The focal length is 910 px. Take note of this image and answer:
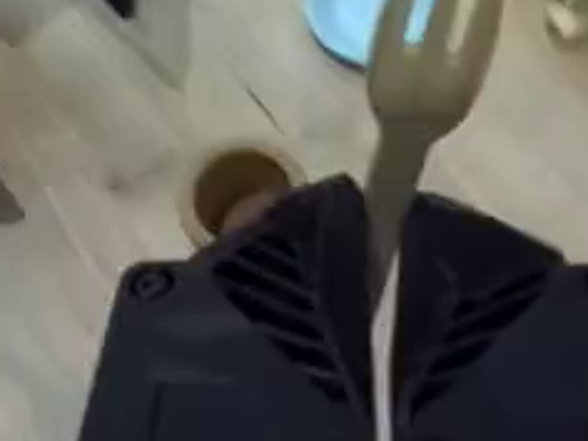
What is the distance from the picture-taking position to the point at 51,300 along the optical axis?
1.499 ft

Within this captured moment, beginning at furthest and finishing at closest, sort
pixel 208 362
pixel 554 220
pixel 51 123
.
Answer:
pixel 51 123, pixel 554 220, pixel 208 362

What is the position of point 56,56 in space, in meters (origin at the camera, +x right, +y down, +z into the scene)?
(-0.129, -0.090, 0.506)

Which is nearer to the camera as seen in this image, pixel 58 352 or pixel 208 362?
pixel 208 362

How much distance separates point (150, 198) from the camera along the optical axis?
0.47 metres

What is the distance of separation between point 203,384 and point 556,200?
0.35 meters

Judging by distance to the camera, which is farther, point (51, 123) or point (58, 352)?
point (51, 123)

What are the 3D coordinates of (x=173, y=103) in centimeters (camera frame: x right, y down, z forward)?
(-6.4, -6.3, 48.9)

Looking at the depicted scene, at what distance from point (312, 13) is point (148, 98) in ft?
0.33

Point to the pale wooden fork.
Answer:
(414, 83)

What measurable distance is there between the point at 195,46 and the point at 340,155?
0.342 ft

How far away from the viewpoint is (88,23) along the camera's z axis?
511 millimetres

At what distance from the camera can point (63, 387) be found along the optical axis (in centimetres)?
44.2

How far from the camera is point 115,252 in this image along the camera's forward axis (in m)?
0.46

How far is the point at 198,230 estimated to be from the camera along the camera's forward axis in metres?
0.40

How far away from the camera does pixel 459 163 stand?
461 millimetres

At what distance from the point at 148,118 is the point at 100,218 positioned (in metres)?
0.06

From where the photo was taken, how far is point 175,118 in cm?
48.5
